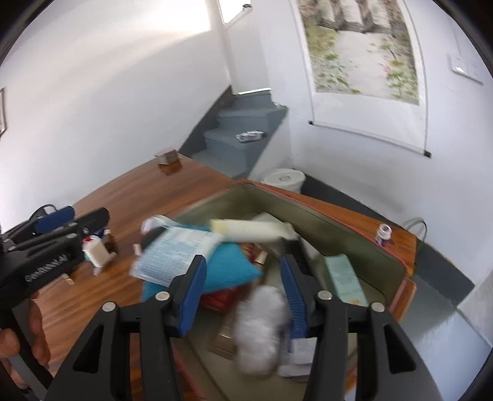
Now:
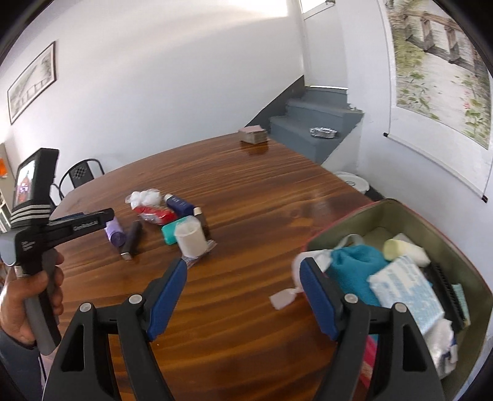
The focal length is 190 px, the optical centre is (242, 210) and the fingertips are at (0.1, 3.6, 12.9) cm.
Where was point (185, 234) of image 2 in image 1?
[89, 249]
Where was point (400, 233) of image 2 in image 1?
[263, 212]
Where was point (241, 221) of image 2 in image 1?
[136, 234]
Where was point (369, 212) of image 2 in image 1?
[225, 200]
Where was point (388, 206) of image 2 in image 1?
[243, 190]
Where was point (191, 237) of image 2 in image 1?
[94, 251]
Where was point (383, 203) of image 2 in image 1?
[238, 188]
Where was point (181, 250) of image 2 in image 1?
[92, 262]
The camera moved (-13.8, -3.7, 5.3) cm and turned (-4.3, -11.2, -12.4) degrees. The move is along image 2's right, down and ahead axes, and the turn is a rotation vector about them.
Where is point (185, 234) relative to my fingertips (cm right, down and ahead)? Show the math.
Same point in image 1: (89, 249)
Lens distortion: too large to triangulate
Estimated depth ≈ 23.3 cm
Right of the camera ≈ -7.3 cm
Down from the camera ≈ 3.0 cm
Offset = (right, down, depth) - fingertips = (-7.3, 3.0, 23.3) - (0.1, 3.6, 12.9) = (-7.4, -0.6, 10.4) cm
If I closed now, would that point be between the fingertips? no
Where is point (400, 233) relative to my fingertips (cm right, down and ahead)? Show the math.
Same point in image 1: (263, 212)
Lens distortion: too large to triangulate
Estimated depth ≈ 20.2 cm
Right of the camera ≈ 22.7 cm
Down from the camera ≈ 3.2 cm
Offset = (right, down, depth) - fingertips = (22.7, 3.2, 20.2) - (0.1, 3.6, 12.9) = (22.6, -0.4, 7.3) cm
If I closed now, would that point be between the fingertips? no
